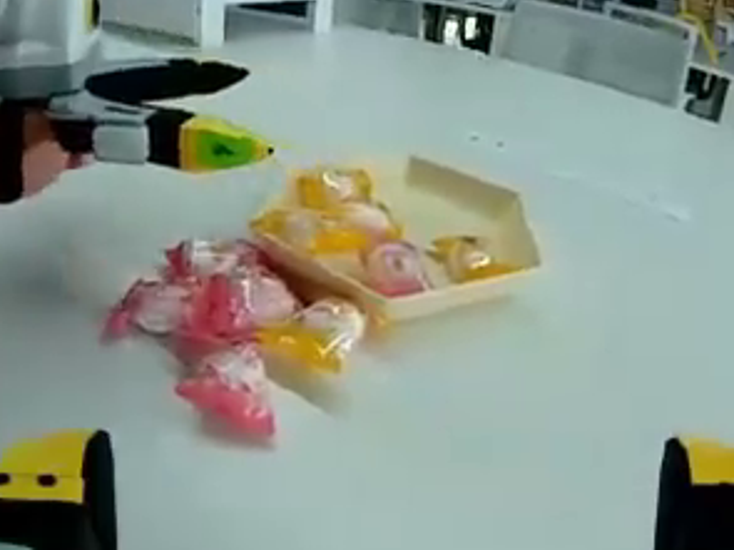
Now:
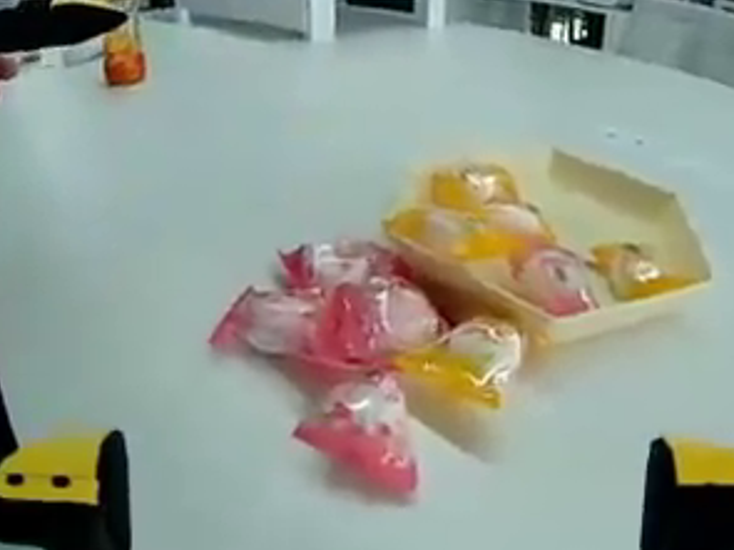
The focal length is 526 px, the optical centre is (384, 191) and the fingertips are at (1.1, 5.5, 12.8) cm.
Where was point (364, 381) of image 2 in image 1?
[230, 350]
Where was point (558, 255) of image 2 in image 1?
[399, 247]
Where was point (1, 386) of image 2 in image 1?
out of view
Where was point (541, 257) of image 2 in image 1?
[382, 250]
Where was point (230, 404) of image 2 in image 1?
[121, 372]
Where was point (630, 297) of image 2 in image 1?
[462, 281]
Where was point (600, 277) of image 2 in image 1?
[439, 264]
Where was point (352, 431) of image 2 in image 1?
[219, 388]
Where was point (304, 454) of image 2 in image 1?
[182, 407]
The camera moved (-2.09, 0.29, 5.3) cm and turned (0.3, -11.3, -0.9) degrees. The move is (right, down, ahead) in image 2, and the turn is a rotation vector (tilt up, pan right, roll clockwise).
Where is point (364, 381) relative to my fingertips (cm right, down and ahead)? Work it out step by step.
Same point in image 1: (230, 350)
Lens distortion: too large to triangulate
Estimated depth: about 20.2 cm
Right of the camera: about -0.8 cm
Down from the camera: about 7.7 cm
Offset = (right, down, depth) - fingertips = (-0.8, 7.7, 20.2) - (1.1, 5.5, 12.8) = (-1.9, 2.2, 7.4) cm
Between the fingers? no
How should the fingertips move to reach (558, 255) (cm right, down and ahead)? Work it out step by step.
Same point in image 1: (399, 247)
Lens distortion: too large to triangulate
Estimated depth: about 27.5 cm
Right of the camera: about 9.5 cm
Down from the camera: about 3.5 cm
Offset = (right, down, depth) - fingertips = (9.5, 3.5, 27.5) - (1.1, 5.5, 12.8) = (8.4, -2.0, 14.7) cm
Between the fingers? no
